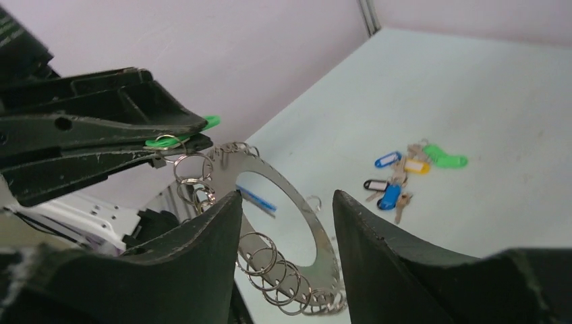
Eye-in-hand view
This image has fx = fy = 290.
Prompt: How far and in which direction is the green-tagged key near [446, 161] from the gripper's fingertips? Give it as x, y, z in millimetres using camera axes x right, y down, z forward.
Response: (254, -20, 315)

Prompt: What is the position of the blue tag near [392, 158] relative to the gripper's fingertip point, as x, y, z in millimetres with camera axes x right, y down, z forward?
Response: (187, -26, 370)

